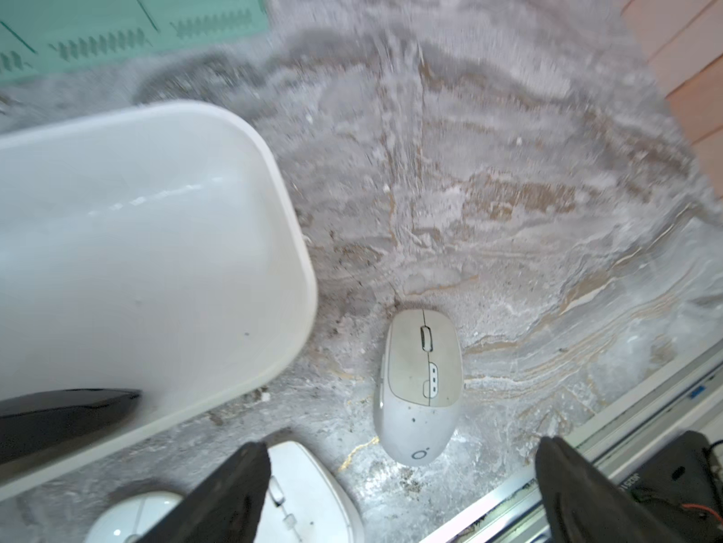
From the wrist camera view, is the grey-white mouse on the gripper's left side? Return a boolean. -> False
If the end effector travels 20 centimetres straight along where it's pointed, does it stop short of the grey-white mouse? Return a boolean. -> False
